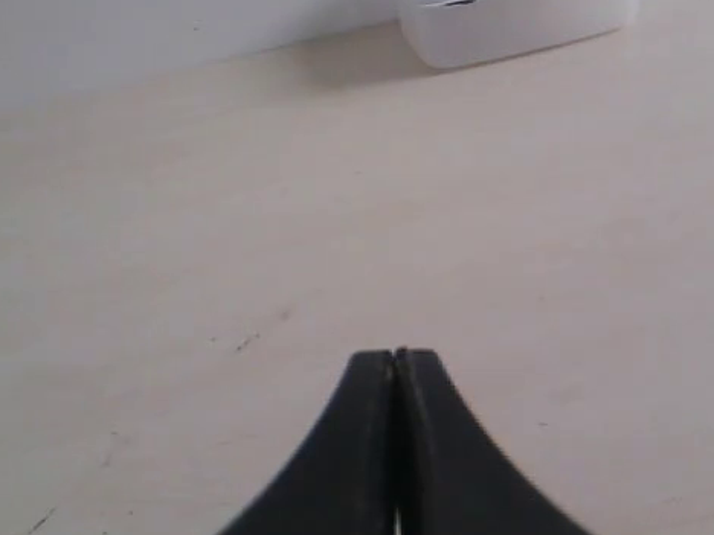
depth at the surface at 115,497: 13.0 in
the surface at 440,105 depth: 20.8 in
range to the surface at 524,93: 20.5 in
depth to the surface at 647,23: 22.4 in
point-to-point distance the surface at 647,23–the surface at 344,304: 14.2 in
the surface at 344,304-the surface at 218,139 closer to camera: the surface at 344,304
